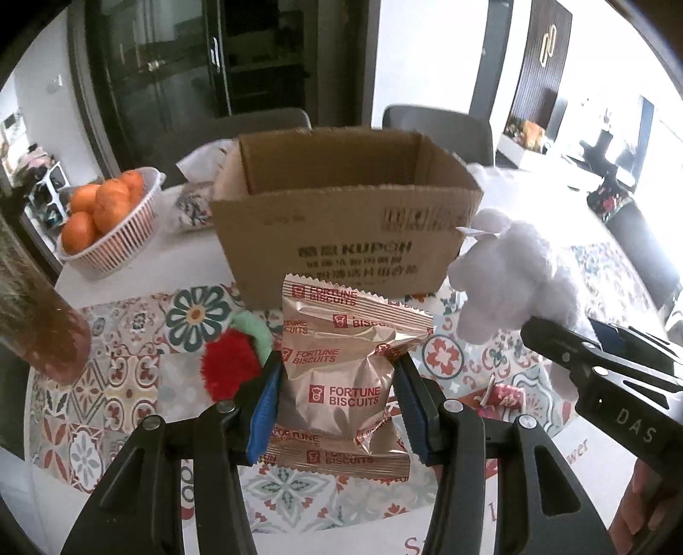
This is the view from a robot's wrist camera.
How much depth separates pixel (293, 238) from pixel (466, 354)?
59mm
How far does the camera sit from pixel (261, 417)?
76mm
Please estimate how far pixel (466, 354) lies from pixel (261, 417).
263mm
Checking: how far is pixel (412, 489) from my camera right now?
188mm
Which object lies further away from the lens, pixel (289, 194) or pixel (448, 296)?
pixel (448, 296)
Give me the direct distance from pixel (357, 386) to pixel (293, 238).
151mm
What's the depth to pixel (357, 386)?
91mm
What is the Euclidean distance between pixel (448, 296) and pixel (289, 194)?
238mm
